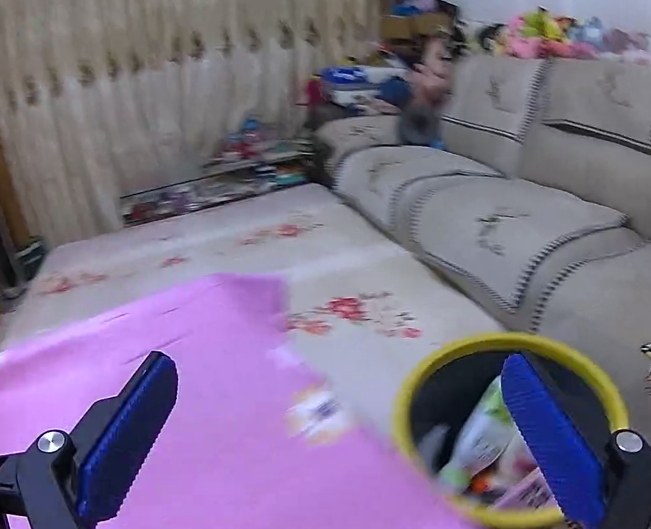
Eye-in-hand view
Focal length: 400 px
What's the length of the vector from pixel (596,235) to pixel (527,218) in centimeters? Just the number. 22.3
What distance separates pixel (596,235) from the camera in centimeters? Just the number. 96.9
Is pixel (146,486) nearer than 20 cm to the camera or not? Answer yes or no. no
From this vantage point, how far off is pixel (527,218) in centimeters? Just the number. 106.9
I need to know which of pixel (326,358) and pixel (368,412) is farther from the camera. pixel (326,358)
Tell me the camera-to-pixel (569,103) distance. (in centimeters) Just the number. 128.5
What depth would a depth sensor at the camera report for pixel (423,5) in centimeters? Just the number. 207.1
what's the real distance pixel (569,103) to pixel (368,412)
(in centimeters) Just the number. 136.9
